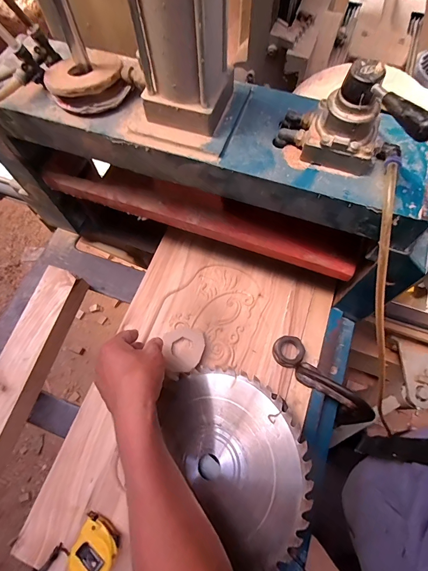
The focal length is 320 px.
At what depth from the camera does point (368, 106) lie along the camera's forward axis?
0.27 m

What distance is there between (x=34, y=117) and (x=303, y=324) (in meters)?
0.46

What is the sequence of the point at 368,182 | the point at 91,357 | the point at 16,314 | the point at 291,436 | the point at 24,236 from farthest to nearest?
the point at 24,236 → the point at 91,357 → the point at 16,314 → the point at 291,436 → the point at 368,182

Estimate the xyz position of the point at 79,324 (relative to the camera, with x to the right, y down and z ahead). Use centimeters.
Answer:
(-60.6, 17.7, 144.5)

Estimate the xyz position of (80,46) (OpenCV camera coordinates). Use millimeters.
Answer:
(-138, -247, 330)

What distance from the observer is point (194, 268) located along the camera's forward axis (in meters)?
0.56

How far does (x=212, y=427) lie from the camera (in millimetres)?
421

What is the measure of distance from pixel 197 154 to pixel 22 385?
0.43 m

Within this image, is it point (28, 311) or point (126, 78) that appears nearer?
point (126, 78)

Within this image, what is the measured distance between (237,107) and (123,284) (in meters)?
0.37

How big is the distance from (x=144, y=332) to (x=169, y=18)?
0.40 metres

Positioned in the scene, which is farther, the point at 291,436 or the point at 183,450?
the point at 183,450

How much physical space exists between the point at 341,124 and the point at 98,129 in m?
0.24

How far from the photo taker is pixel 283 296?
53.6 cm

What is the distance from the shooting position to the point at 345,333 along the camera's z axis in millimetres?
542

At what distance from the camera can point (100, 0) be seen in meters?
0.37

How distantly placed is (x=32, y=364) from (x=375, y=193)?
52.8 cm

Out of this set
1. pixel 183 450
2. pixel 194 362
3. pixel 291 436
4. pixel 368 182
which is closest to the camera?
pixel 368 182

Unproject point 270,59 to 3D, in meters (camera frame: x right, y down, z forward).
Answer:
(0.097, -0.384, 0.542)

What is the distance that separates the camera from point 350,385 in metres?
1.13

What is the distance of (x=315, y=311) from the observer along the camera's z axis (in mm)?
527

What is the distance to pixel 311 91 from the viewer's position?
0.42 metres

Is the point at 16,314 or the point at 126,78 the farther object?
the point at 16,314
